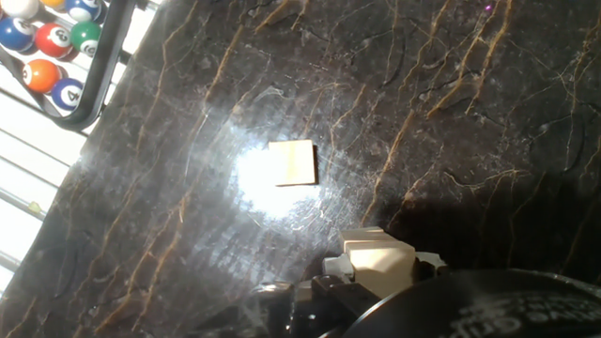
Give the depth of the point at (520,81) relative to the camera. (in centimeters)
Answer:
Around 32 centimeters
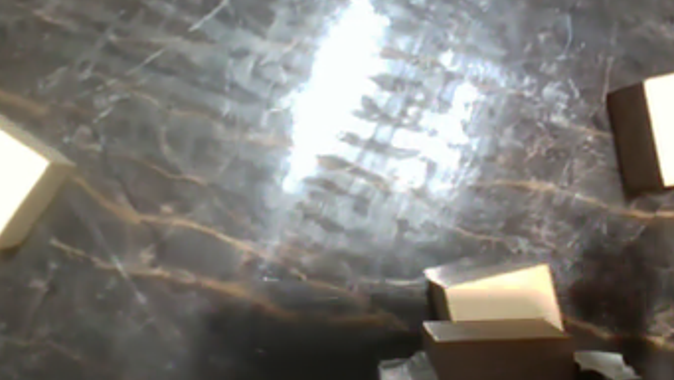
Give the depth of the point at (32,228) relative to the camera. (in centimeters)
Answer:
Around 27 centimeters
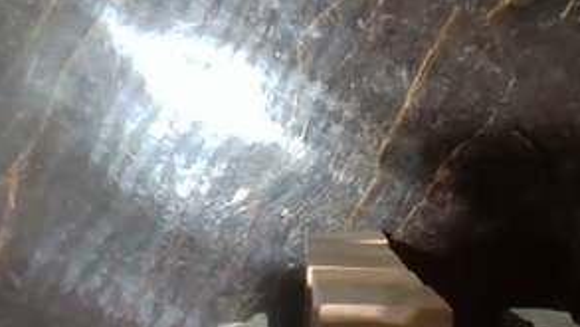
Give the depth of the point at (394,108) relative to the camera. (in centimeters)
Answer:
Around 40 centimeters
